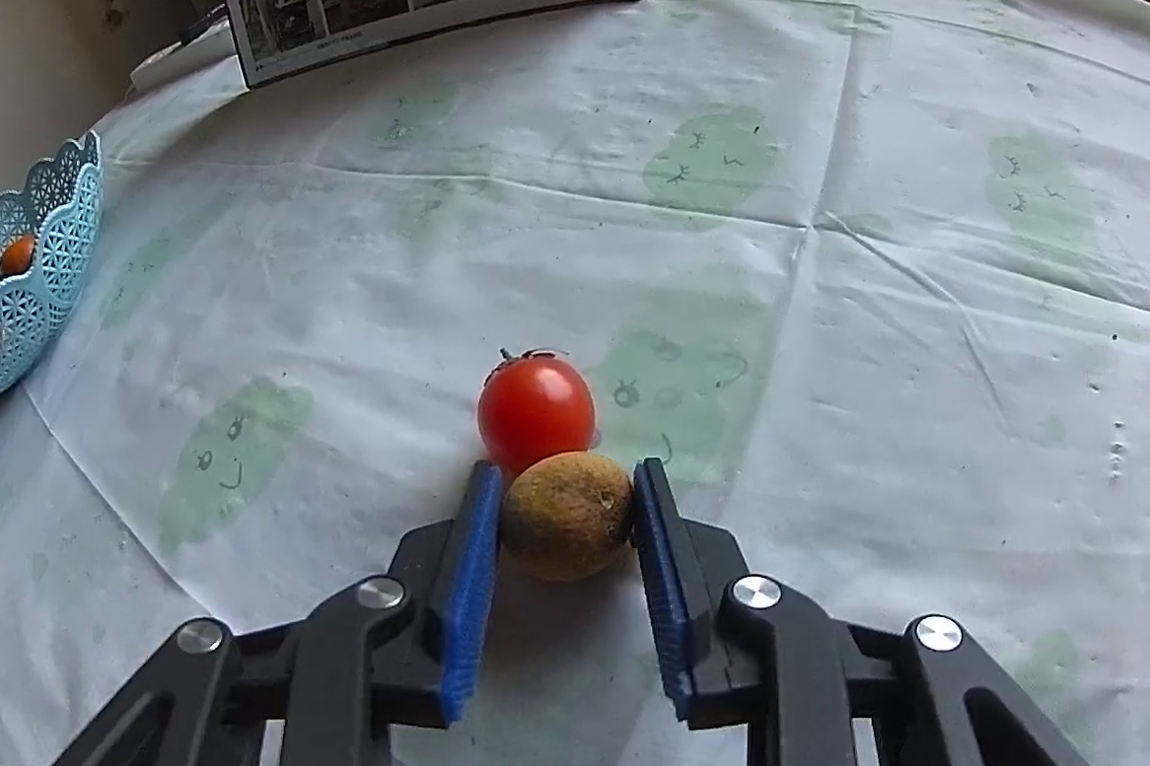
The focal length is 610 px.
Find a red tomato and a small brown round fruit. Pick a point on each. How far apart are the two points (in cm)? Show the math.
Red tomato: at (536, 410), depth ≈ 12.9 cm
Small brown round fruit: at (565, 517), depth ≈ 11.1 cm
Gap in the image plane ≈ 1.9 cm
Depth gap = 12.9 - 11.1 = 1.8 cm
Total distance = √(gap in the image plane² + depth gap²) = √(1.9² + 1.8²) = 2.6 cm
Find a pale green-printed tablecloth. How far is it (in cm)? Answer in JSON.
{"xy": [917, 285], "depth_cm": 15.1}
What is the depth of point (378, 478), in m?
0.148
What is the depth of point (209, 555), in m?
0.141
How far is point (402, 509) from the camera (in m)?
0.142
